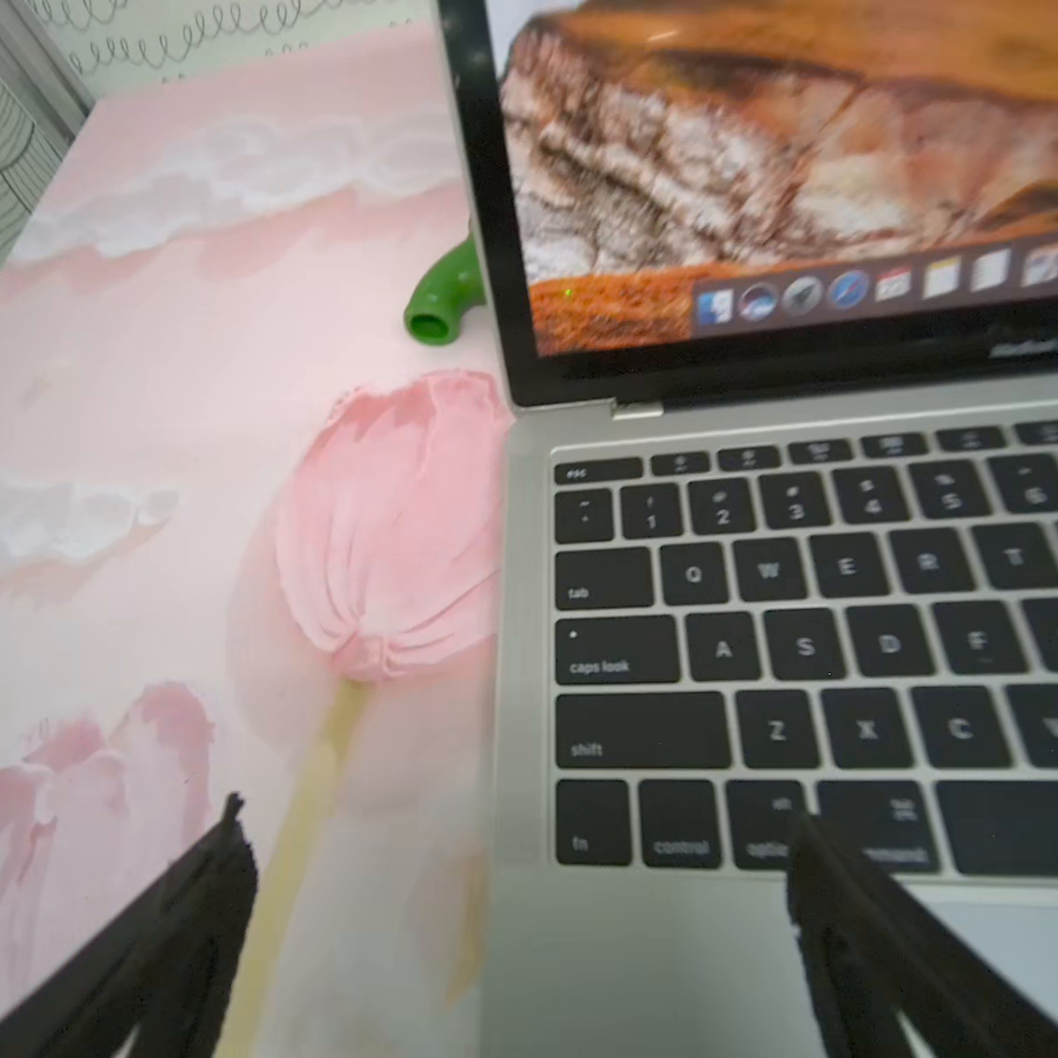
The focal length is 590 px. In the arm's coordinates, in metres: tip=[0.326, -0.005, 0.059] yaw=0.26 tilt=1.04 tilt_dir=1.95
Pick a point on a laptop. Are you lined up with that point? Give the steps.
Laptop: at (934, 280)
Where the gripper would land if it went straight down: (560, 867)
Error right in the picture ≈ 0.109 m
Error up in the picture ≈ 0.125 m
Picture right, in the arm's axes = (cos(yaw), sin(yaw)) = (cos(0.26), sin(0.26)) = (0.966, 0.257)
Picture up, in the arm's axes = (-sin(yaw), cos(yaw)) = (-0.257, 0.966)
Move = error right × picture right + error up × picture up = 0.109 × (0.966, 0.257) + 0.125 × (-0.257, 0.966) = (0.073, 0.149) m
Target = tip + move = (0.326, -0.005) + (0.073, 0.149) = (0.399, 0.144) m
Length of the move = √(0.073² + 0.149²) = 0.166 m
Lined up (within 0.02 m)? 0.166 ≥ 0.02, so no
